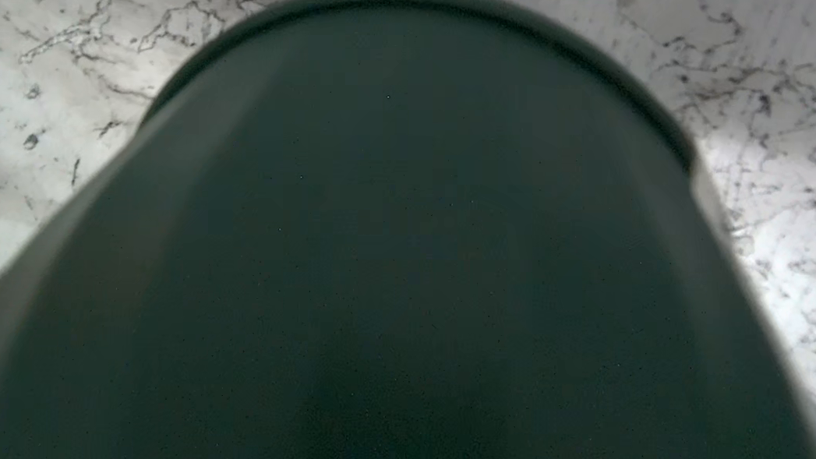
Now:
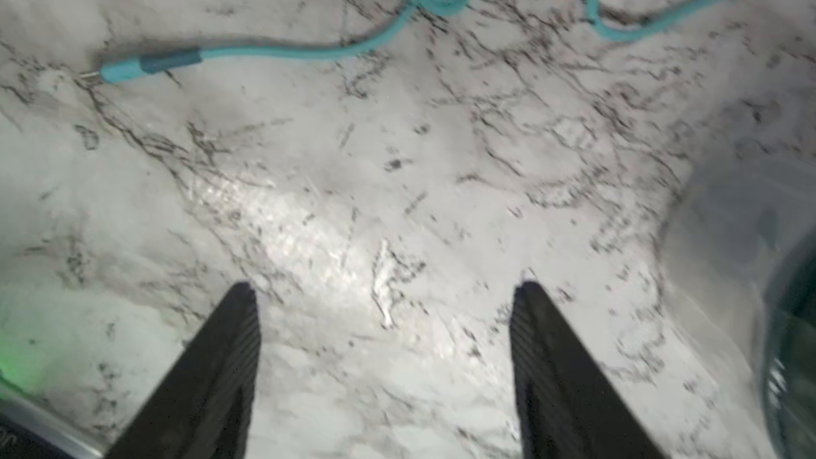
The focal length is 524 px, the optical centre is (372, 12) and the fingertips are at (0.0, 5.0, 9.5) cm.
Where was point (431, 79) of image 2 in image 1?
[8, 33]
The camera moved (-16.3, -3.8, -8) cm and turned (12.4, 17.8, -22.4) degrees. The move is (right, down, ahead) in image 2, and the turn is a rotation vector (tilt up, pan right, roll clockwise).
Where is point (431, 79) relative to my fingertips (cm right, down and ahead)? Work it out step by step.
Match in image 1: (8, 33)
Lens distortion: small
Without the rotation = (8, 33) rotated by (-12.4, -17.8, 22.4) degrees = (-306, -57)
Parallax in x = -306 − 431 = -737 px
Pixels from centre = -306 − 372 = -678 px
Depth = (focal length × move right − pixels from centre × move ahead) / parallax = (524 × (-16.3) − (-678) × (-8)) / (-737) = (-8541.2 − 5424) / (-737) = -13965.2 / (-737) = 18.9 cm
Right of the camera = (x − centre x) × depth / focal length = (431 − 372) × 18.9 / 524 = 2.1 cm
Down from the camera = (y − centre y) × depth / focal length = (79 − 12) × 18.9 / 524 = 2.4 cm
Offset = (right, down, depth) − fingertips = (2.1, 2.4, 18.9) − (0.0, 5.0, 9.5) = (2.1, -2.6, 9.4) cm
Would the fingertips close on that exact spot? no
